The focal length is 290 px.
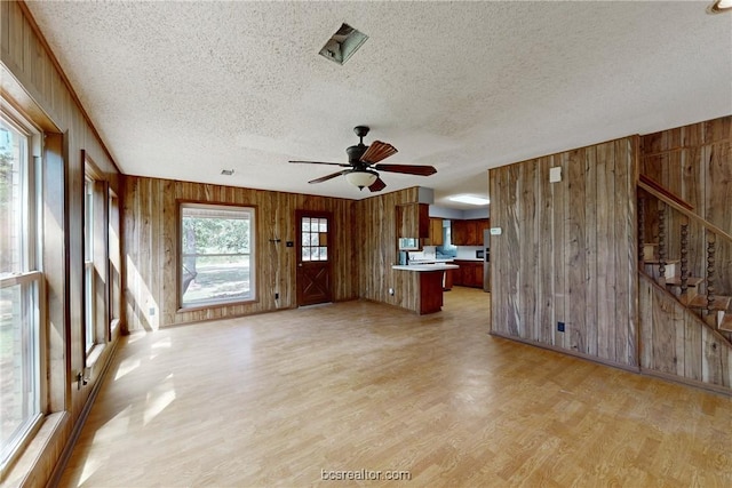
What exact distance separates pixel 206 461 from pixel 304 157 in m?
3.00

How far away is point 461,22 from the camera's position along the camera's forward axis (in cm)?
141

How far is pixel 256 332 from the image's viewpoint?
14.2 ft

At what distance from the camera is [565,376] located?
2836 millimetres

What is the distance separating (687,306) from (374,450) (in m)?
3.09

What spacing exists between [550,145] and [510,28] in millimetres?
2165

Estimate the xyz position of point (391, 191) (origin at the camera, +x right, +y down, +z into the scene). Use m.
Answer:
(0.53, -1.08, 5.90)

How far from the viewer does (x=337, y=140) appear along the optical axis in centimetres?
295

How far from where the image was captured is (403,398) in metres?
2.46

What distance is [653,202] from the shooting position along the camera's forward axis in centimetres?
301

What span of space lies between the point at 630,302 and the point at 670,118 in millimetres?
1749

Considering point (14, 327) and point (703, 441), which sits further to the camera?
point (703, 441)

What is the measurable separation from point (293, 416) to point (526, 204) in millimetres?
3575

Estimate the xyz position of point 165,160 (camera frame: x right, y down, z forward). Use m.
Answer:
(-2.56, -1.07, 3.66)

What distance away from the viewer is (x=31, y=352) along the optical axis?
5.49 ft

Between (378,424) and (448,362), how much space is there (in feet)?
4.43

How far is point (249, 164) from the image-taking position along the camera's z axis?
3799 millimetres

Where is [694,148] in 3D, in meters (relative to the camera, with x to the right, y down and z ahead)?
(3.15, -0.92, 2.75)

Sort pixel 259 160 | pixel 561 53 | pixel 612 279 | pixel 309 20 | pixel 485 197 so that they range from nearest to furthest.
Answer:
pixel 309 20 → pixel 561 53 → pixel 612 279 → pixel 259 160 → pixel 485 197

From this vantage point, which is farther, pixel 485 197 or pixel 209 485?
pixel 485 197

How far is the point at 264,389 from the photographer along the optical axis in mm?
2627

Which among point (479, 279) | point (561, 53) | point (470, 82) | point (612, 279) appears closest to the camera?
point (561, 53)

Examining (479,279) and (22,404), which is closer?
(22,404)
